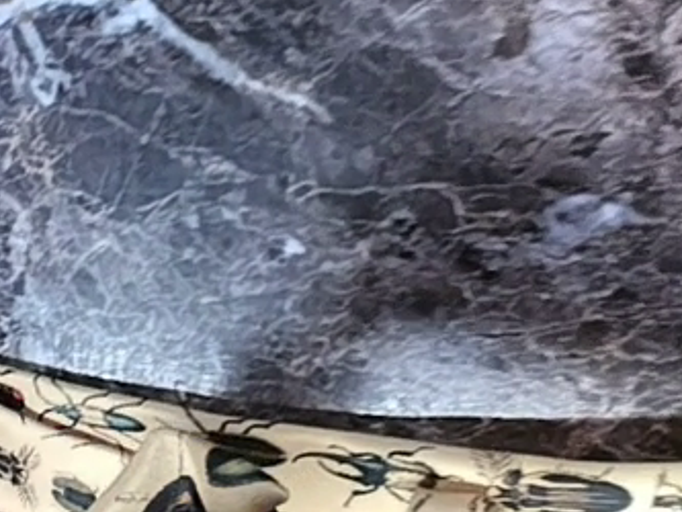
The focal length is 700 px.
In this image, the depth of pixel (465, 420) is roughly 137 mm.
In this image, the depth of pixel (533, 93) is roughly 118 mm.
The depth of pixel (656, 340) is 123 mm.
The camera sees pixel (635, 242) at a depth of 119 mm.
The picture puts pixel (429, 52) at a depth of 121 mm.
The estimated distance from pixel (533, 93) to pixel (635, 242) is 32 mm.
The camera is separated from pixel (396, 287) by 134 mm.
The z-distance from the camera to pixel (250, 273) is 142 mm.
